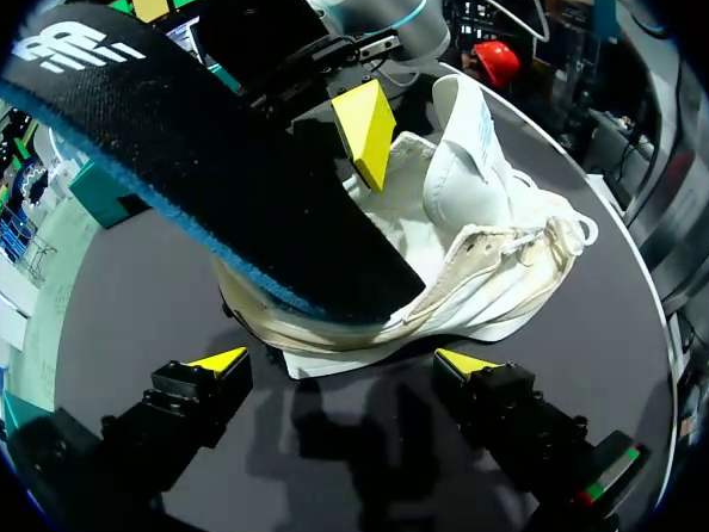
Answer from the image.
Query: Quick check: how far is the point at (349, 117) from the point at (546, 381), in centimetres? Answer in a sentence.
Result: The direct distance between the point at (349, 117) and the point at (546, 381) works out to 22.7 cm.
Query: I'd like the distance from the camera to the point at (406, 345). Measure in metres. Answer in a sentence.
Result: The point at (406, 345) has a depth from the camera of 0.182 m.
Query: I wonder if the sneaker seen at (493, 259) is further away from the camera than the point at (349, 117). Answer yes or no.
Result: Yes.
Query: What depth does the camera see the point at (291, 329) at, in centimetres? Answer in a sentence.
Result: Relative to the camera, the point at (291, 329) sits at a depth of 11.2 cm.
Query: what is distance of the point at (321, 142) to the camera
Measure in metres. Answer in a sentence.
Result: Looking through the camera, the point at (321, 142) is about 0.344 m away.
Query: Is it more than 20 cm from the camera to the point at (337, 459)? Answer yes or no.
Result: No.
